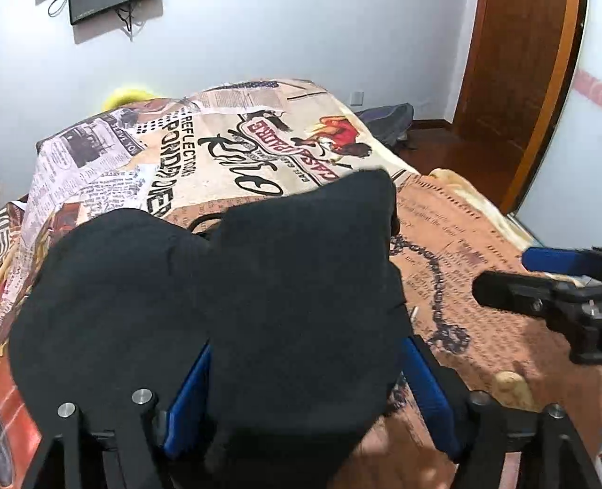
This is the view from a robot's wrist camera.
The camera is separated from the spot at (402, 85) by 61.6 inches.
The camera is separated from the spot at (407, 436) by 6.0 inches.
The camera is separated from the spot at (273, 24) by 41.6 inches.
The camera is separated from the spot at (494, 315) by 7.6 inches.
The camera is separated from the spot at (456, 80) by 63.9 inches.
